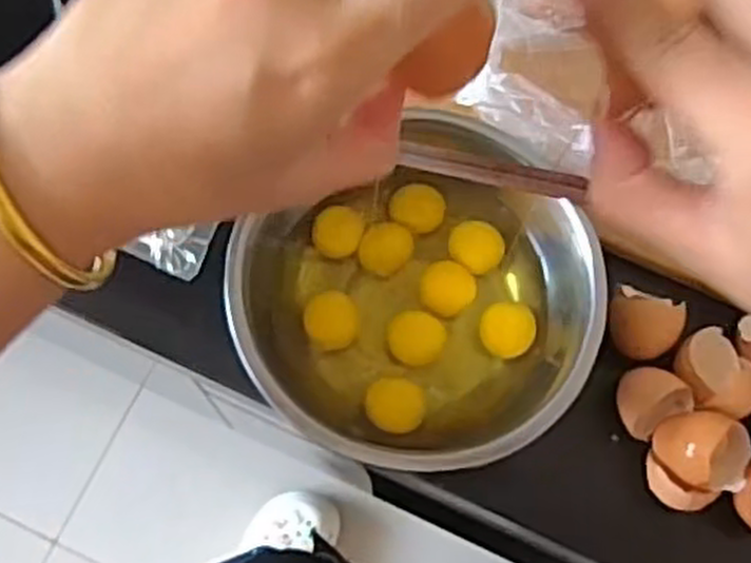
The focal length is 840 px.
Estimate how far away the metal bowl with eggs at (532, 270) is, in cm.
49.4
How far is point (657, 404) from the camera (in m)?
0.49
